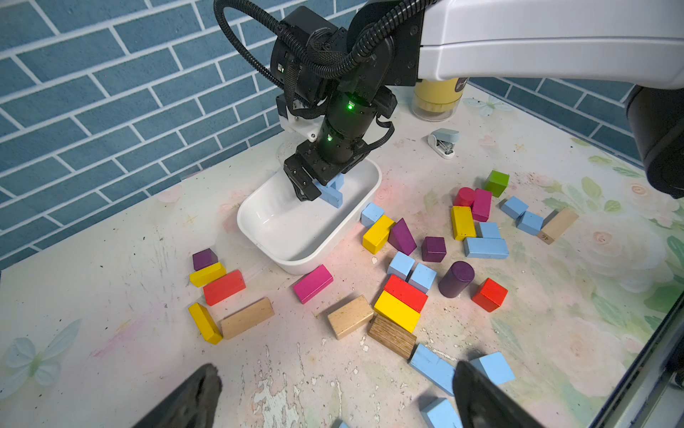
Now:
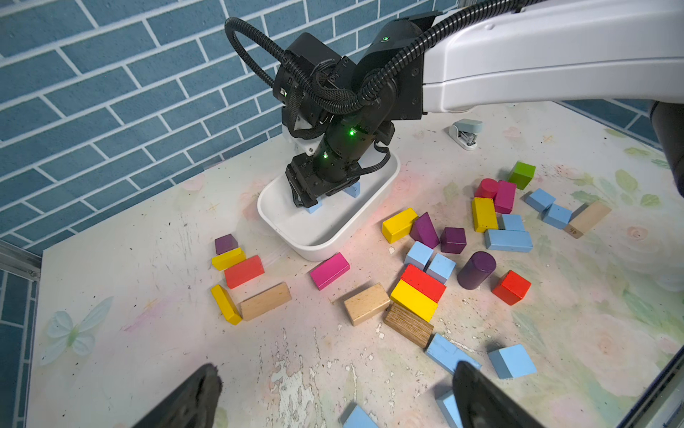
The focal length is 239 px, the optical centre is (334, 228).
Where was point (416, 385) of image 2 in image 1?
[401, 398]
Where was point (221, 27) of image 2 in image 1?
[195, 34]
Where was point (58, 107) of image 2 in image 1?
[16, 118]
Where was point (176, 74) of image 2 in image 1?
[148, 83]
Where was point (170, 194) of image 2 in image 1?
[145, 206]
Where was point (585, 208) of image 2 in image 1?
[555, 214]
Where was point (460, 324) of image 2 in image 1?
[442, 333]
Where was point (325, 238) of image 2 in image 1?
[308, 250]
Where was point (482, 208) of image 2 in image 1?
[460, 216]
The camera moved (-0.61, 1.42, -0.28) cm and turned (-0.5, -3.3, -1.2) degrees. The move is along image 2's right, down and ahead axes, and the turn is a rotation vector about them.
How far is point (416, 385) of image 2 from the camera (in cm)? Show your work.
Same point in image 1: (401, 398)
Lens distortion: small, but non-square pixels can throw off triangulation
Estimated depth ≈ 30.0 cm
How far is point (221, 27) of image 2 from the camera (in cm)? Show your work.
Same point in image 1: (195, 34)
Lens distortion: small, but non-square pixels can throw off triangulation
Estimated depth ≈ 42.4 cm
